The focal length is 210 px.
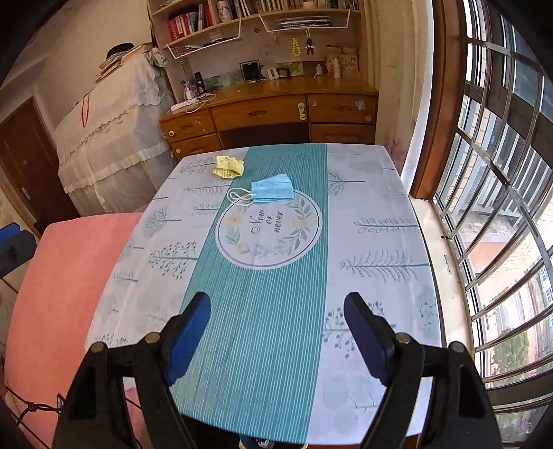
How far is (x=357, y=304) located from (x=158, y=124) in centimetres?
141.3

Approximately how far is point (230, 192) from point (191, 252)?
0.552 feet

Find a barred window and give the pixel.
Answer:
(501, 172)

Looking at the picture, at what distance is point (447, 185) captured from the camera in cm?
68.1

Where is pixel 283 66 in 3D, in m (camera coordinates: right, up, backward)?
(0.041, 1.091, -1.023)

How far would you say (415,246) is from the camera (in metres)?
0.31

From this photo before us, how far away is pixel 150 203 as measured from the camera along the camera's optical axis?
0.51 m

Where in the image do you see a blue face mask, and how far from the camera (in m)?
[271,188], 0.425 m

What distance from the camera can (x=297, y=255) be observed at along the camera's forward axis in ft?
1.11

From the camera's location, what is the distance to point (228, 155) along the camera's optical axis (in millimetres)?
584

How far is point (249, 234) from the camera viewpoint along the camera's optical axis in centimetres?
38.2

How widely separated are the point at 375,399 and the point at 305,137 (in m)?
1.07

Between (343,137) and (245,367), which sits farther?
(343,137)

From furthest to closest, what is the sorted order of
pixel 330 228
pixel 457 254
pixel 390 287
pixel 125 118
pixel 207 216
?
pixel 125 118
pixel 457 254
pixel 207 216
pixel 330 228
pixel 390 287

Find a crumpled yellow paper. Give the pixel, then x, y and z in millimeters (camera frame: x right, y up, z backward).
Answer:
(228, 167), at (-117, 169, -482)

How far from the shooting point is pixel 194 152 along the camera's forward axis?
1.12 m

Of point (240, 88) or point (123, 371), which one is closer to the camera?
point (123, 371)

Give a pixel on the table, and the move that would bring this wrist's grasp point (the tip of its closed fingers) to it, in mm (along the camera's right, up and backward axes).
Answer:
[373,242], offset (161, 28, -203)

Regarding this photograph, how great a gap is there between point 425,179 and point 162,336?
1.01 metres

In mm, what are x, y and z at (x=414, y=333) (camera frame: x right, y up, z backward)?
(193, -135, -228)

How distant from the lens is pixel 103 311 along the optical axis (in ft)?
1.04
